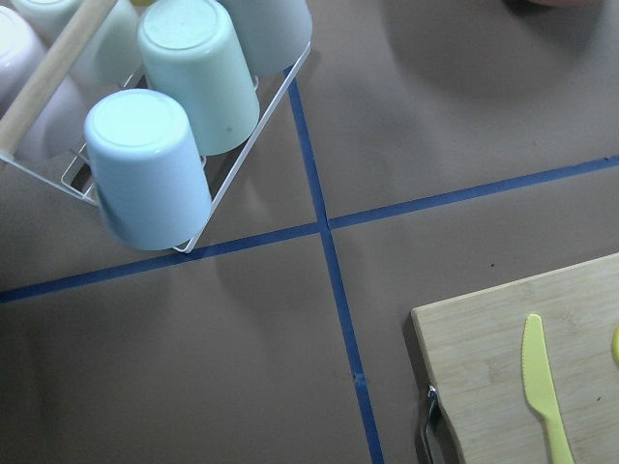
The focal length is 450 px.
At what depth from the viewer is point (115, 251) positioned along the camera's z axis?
1.287ft

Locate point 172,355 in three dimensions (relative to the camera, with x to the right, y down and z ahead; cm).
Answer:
(-11.5, 10.1, 37.7)

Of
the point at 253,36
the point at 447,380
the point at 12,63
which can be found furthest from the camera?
the point at 447,380

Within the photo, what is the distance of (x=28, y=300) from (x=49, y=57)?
0.22 meters

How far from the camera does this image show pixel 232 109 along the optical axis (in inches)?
12.11

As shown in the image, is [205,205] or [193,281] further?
[193,281]

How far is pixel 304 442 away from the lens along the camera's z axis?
36.5 cm

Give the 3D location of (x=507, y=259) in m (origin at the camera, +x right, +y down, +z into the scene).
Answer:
(0.172, 0.022, 0.392)

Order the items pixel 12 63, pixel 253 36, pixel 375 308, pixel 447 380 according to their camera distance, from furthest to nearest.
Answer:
pixel 375 308
pixel 447 380
pixel 253 36
pixel 12 63

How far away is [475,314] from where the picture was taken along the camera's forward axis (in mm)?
369

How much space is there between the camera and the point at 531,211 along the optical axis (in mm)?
400

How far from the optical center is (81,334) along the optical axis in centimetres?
37.9

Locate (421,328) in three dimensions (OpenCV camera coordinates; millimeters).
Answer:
(91, 77, 368)

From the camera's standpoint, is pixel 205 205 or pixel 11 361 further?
pixel 11 361

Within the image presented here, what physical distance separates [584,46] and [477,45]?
0.10 m

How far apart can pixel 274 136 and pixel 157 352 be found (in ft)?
0.70

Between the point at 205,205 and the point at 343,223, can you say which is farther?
the point at 343,223

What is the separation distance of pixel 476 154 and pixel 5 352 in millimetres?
444

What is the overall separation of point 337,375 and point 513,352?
14.4 centimetres

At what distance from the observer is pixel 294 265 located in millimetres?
391

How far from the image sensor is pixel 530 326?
36.6cm

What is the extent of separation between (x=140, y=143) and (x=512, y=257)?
0.31 m

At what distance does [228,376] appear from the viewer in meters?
0.37
